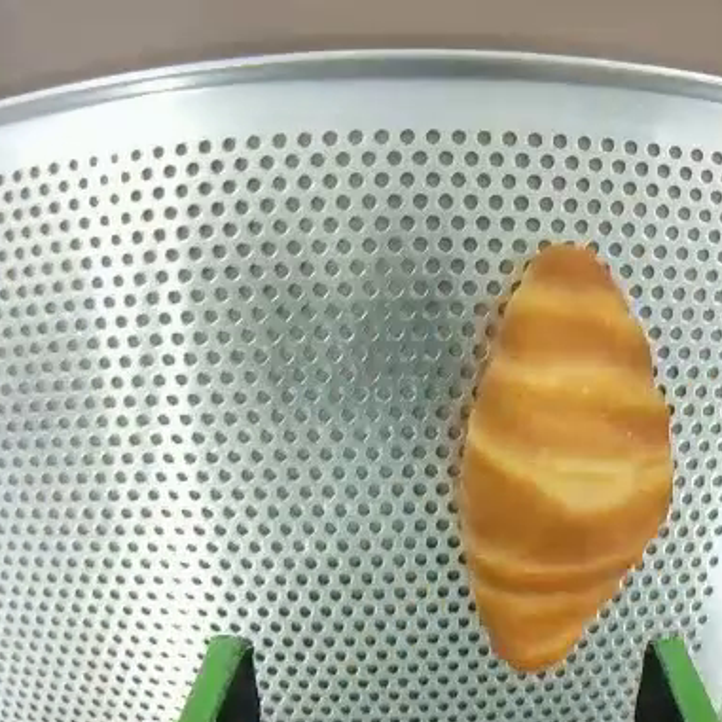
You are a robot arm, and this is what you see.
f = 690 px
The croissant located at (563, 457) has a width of 0.07 m.
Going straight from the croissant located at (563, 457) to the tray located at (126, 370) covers 0.15 m.
